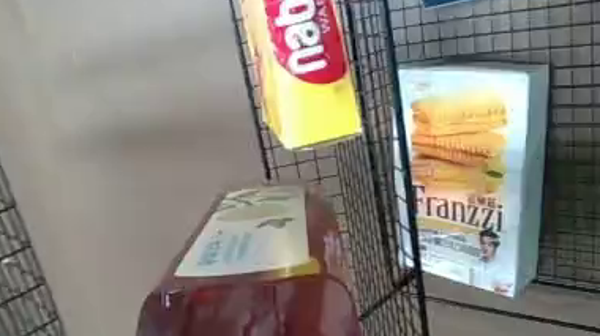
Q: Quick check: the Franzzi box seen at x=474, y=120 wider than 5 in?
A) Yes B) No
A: B
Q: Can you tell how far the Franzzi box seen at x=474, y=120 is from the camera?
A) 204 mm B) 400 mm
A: B
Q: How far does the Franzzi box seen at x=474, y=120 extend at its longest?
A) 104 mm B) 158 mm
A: B
